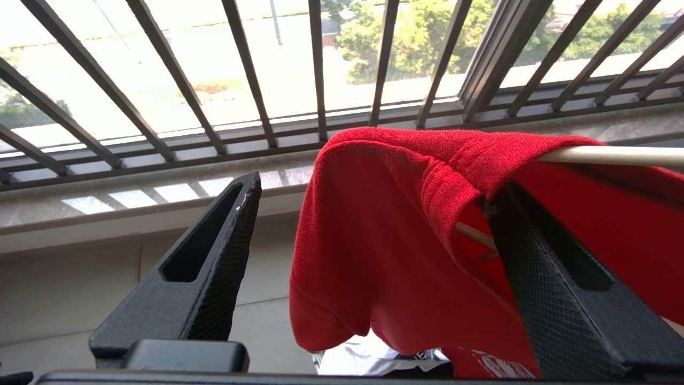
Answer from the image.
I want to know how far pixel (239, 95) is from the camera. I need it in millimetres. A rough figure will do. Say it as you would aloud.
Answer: seven hundred eighty-eight millimetres
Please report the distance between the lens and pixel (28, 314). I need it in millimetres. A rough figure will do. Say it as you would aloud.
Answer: one thousand seventy-five millimetres
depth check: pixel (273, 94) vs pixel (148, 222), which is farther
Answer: pixel (148, 222)
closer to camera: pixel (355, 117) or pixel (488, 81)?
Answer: pixel (488, 81)
